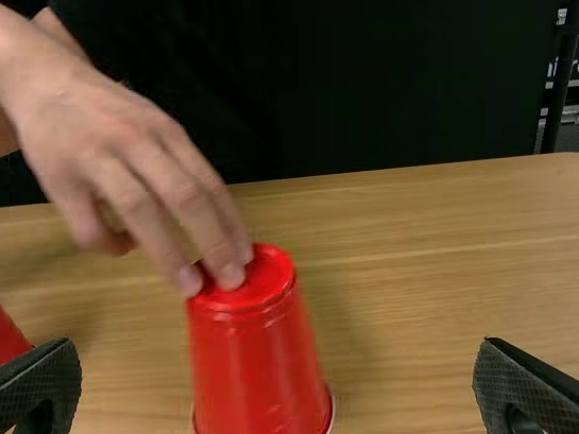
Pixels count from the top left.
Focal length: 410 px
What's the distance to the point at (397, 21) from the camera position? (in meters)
roughly 0.790 m
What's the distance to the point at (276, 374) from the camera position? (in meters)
roughly 0.223 m
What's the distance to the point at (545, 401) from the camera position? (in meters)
roughly 0.072 m
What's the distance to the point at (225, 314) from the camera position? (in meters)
roughly 0.206 m
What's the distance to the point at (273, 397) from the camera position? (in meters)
roughly 0.226 m
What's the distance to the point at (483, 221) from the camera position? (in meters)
roughly 0.476 m
